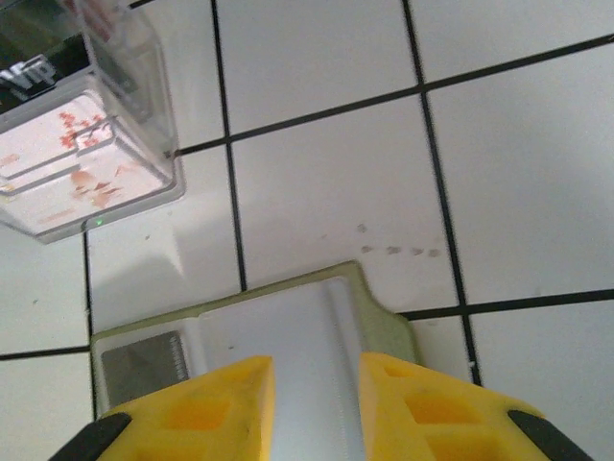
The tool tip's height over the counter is 3 inches.
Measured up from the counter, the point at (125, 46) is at 1 inch.
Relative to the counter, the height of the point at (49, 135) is 2 inches.
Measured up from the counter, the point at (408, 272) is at 0 inches.
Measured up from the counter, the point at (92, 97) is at 2 inches.
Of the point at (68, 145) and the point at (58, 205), the point at (58, 205) is lower.
